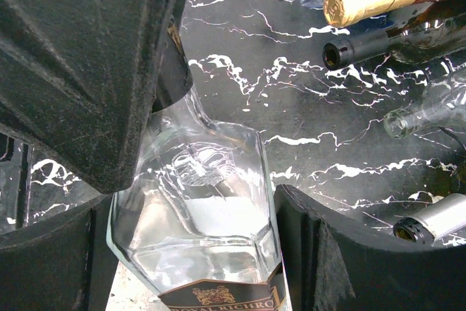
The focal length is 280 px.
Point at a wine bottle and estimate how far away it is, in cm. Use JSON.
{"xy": [453, 212], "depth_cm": 25.1}
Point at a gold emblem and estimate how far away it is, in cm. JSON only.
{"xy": [211, 296], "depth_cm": 11.3}
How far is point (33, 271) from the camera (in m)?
0.065
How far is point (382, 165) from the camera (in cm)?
32.2
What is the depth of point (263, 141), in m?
0.318
